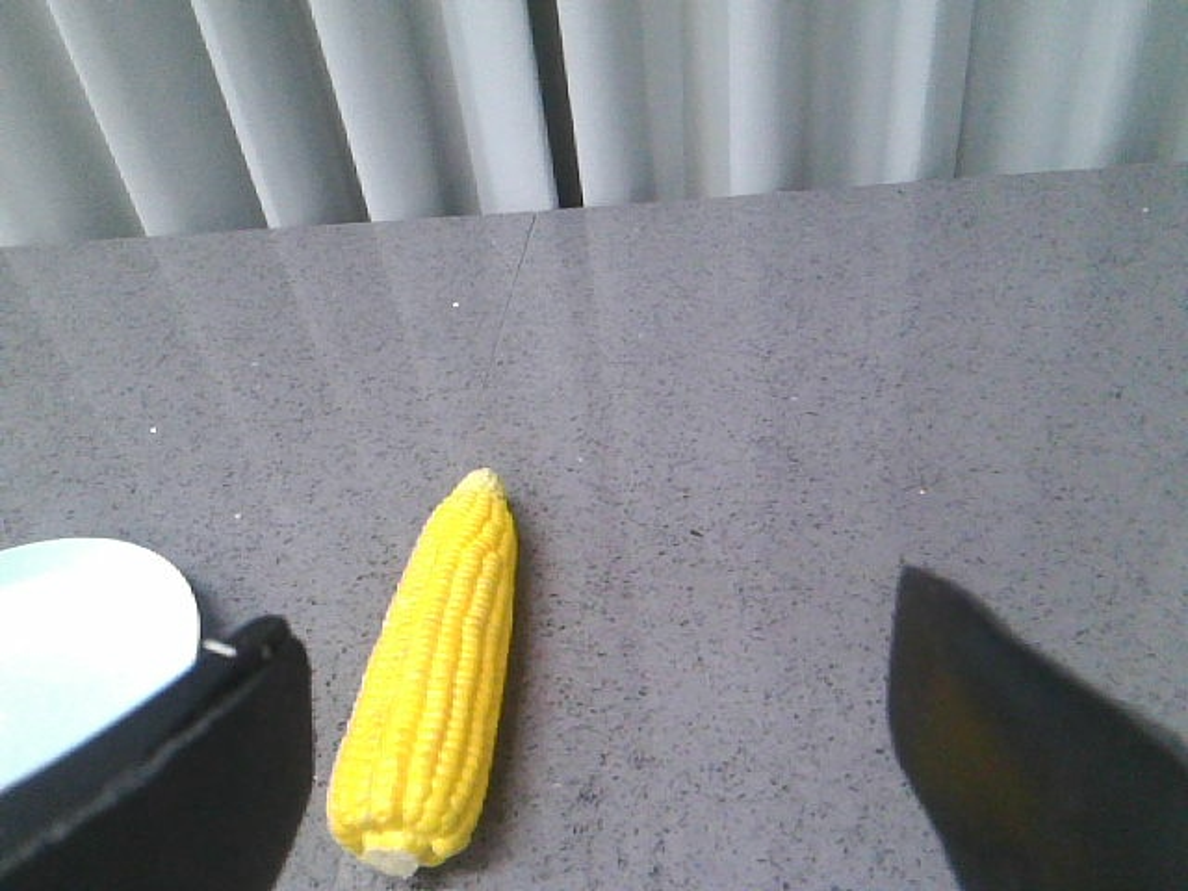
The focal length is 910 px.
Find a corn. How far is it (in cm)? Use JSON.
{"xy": [433, 678], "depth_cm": 31.6}
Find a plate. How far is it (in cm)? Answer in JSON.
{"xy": [75, 624], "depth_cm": 41.3}
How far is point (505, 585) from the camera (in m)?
0.367
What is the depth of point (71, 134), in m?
0.740
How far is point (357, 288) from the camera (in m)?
0.645
